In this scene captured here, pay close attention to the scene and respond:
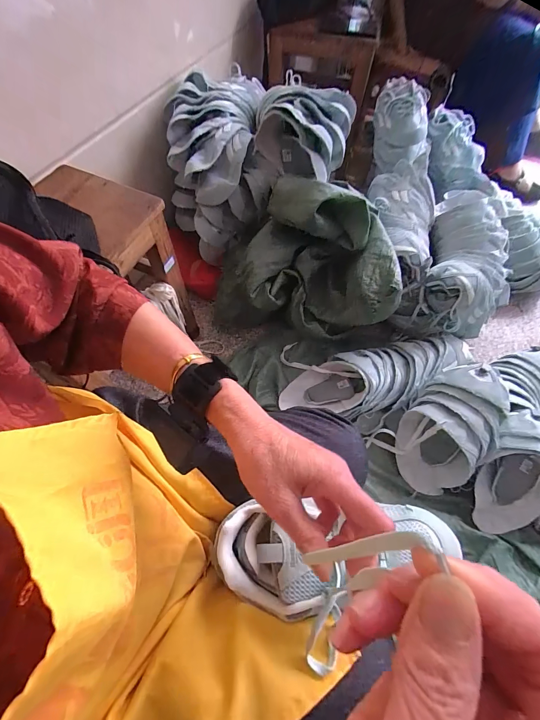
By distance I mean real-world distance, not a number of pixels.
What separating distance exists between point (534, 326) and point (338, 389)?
0.746 metres

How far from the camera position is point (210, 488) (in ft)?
1.163

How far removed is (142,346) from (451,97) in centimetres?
148.3

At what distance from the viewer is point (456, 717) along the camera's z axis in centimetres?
9.2

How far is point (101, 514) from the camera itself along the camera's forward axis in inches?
9.32

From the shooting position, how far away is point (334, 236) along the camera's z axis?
764 mm

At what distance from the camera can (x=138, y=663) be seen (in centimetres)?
27.0

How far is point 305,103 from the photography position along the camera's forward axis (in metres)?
0.789

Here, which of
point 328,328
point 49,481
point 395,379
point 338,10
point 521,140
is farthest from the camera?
point 338,10

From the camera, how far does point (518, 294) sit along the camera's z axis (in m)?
1.057

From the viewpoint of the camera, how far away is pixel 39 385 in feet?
0.746

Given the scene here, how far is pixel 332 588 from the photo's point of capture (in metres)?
0.291

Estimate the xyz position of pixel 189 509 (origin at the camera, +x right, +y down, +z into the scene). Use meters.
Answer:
(-0.087, 0.161, 0.345)

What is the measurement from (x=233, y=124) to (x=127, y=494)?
0.943m

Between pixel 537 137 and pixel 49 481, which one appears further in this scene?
pixel 537 137

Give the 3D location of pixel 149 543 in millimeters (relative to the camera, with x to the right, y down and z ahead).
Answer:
(-110, 169, 293)

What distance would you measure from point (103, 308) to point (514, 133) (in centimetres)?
149.8

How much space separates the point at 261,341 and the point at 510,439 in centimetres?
61.9

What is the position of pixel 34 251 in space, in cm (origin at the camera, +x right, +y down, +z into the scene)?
(-18.5, -8.6, 25.2)

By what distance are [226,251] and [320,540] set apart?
2.764 feet

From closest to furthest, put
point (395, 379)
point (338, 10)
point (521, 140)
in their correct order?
point (395, 379) → point (521, 140) → point (338, 10)

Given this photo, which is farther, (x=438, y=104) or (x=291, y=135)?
(x=438, y=104)

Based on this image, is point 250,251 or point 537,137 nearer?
point 250,251
